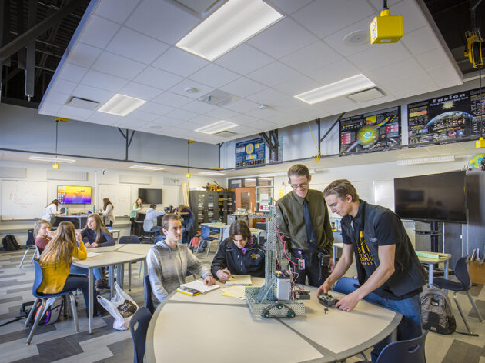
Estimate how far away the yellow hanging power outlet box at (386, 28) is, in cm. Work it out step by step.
Edge pixels: (386, 9), (386, 43)
Physical span ≈ 20.9 cm
Span in pixels = 43 − 9 = 34 px
Focal length ≈ 260 px
Distance from the camera = focal length × physical span / span in pixels = 260 × 20.9 / 34 = 159.8 cm
